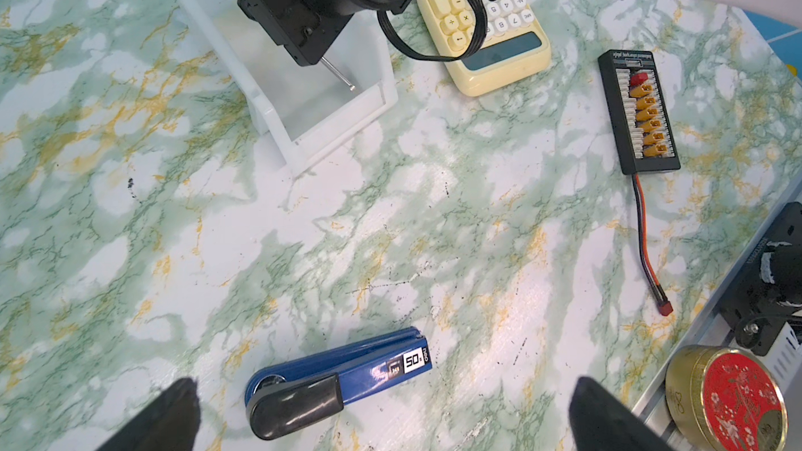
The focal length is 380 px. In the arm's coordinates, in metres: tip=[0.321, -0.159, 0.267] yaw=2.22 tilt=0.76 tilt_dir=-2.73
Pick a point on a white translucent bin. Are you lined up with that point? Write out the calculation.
White translucent bin: at (303, 107)
Where the gripper would land if lowered vertically: (309, 323)
Error right in the image ~ -0.013 m
Error up in the image ~ 0.186 m
Image right, in the arm's axes = (cos(yaw), sin(yaw)) = (cos(2.22), sin(2.22)) = (-0.605, 0.797)
Image up, in the arm's axes = (-sin(yaw), cos(yaw)) = (-0.797, -0.605)
Move = error right * image right + error up * image up = -0.013 * (-0.605, 0.797) + 0.186 * (-0.797, -0.605) = (-0.140, -0.123) m
Goal = tip + move = (0.321, -0.159) + (-0.140, -0.123) = (0.181, -0.282) m
Length of the move = sqrt((-0.140)**2 + (-0.123)**2) = 0.186 m
Lined up (within 0.02 m)? 0.186 >= 0.02, so no
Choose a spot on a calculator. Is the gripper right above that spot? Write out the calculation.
Calculator: at (515, 53)
Where the gripper would land if lowered vertically: (309, 323)
Error right in the image ~ 0.207 m
Error up in the image ~ 0.258 m
Image right, in the arm's axes = (cos(yaw), sin(yaw)) = (cos(2.22), sin(2.22)) = (-0.605, 0.797)
Image up, in the arm's axes = (-sin(yaw), cos(yaw)) = (-0.797, -0.605)
Move = error right * image right + error up * image up = 0.207 * (-0.605, 0.797) + 0.258 * (-0.797, -0.605) = (-0.331, 0.009) m
Goal = tip + move = (0.321, -0.159) + (-0.331, 0.009) = (-0.010, -0.150) m
Length of the move = sqrt((-0.331)**2 + 0.009**2) = 0.331 m
Lined up (within 0.02 m)? 0.331 >= 0.02, so no
